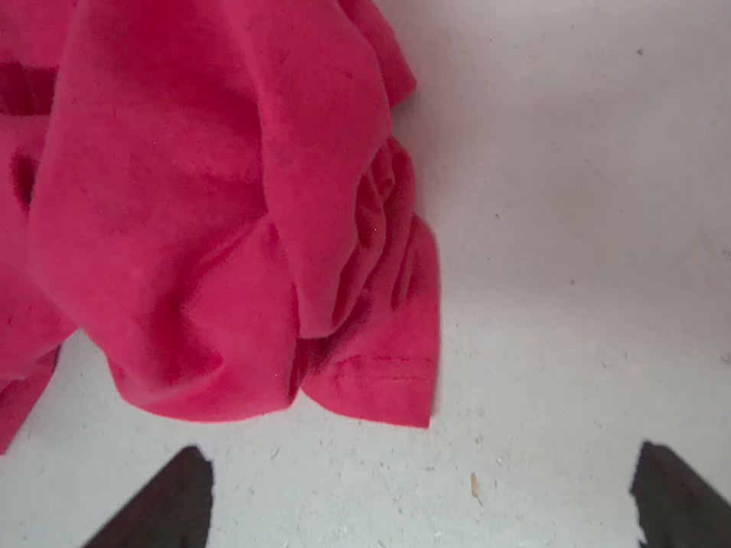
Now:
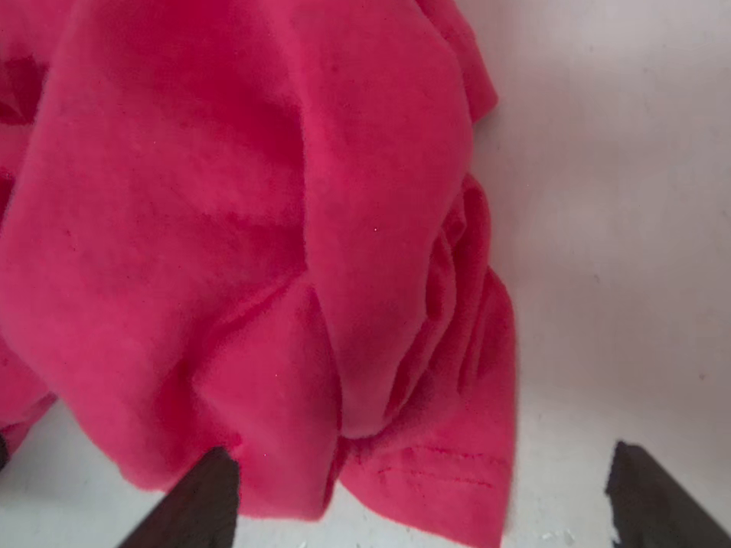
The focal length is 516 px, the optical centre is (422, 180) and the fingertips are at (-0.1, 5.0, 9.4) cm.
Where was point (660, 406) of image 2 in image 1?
[544, 305]
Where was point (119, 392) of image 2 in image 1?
[130, 311]
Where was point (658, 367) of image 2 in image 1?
[542, 278]
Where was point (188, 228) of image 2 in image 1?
[175, 184]
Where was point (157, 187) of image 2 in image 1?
[150, 155]
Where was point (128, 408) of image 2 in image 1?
[137, 324]
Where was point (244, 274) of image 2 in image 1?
[219, 218]
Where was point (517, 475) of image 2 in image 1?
[441, 370]
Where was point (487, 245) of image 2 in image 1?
[413, 196]
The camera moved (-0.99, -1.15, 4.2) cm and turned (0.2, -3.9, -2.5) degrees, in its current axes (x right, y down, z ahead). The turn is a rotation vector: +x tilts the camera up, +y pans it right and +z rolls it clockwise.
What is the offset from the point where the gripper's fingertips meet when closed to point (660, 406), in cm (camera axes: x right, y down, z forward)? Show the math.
Match in image 1: (544, 305)
Lens distortion: small
With the camera's turn undone = (544, 305) rotated by (-0.2, 3.9, 2.5) degrees = (576, 315)
Disparity in y = 315 - 406 = -91 px
Pixels from centre = 315 - 180 = 135 px
Depth = (focal length * move down - pixels from centre * move ahead) / disparity = (516 * (-1.15) - 135 * 4.2) / (-91) = (-593.4 - 567) / (-91) = -1160.4 / (-91) = 12.8 cm
Right of the camera ~ 5.9 cm
Down from the camera ~ 5.2 cm
From the fingertips = (right, down, depth) - fingertips = (5.9, 5.2, 12.8) - (-0.1, 5.0, 9.4) = (6.0, 0.2, 3.4) cm
Between the fingers? no
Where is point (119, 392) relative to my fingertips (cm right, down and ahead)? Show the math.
Match in image 1: (130, 311)
Lens distortion: small
With the camera's turn undone = (130, 311) rotated by (-0.2, 3.9, 2.5) degrees = (169, 297)
Disparity in y = 297 - 392 = -95 px
Pixels from centre = 297 - 180 = 117 px
Depth = (focal length * move down - pixels from centre * move ahead) / disparity = (516 * (-1.15) - 117 * 4.2) / (-95) = (-593.4 - 491.4) / (-95) = -1084.8 / (-95) = 11.4 cm
Right of the camera ~ -6.7 cm
Down from the camera ~ 4.4 cm
From the fingertips = (right, down, depth) - fingertips = (-6.7, 4.4, 11.4) - (-0.1, 5.0, 9.4) = (-6.6, -0.6, 2.0) cm
Between the fingers? no
